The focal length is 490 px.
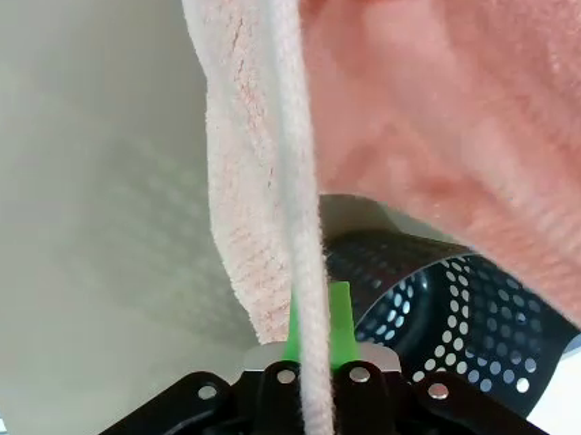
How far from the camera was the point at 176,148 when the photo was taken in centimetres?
47.3

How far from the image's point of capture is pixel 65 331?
18.83 inches

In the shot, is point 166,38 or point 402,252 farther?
point 166,38

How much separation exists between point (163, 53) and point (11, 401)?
0.422 meters

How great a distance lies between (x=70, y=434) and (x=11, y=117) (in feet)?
1.185

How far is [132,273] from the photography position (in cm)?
48.6

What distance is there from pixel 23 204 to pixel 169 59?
20.5 cm

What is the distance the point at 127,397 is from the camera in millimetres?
512

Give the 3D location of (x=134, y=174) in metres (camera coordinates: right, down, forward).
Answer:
(-0.154, -0.041, 0.467)

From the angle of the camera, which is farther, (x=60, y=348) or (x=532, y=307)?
(x=60, y=348)

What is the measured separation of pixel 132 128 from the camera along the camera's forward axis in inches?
17.99

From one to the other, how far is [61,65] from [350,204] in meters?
0.334

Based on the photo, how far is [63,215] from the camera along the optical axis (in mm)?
455

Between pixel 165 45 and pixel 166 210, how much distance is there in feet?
0.534

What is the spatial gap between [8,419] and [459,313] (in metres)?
0.544

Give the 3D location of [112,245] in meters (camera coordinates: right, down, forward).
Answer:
(-0.180, 0.029, 0.475)

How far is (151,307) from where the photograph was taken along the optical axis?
499 mm

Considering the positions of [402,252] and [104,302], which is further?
[104,302]

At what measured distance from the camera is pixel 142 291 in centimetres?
49.3

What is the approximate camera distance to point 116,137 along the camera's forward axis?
45.5 cm

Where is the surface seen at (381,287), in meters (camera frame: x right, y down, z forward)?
(0.068, 0.053, 0.364)
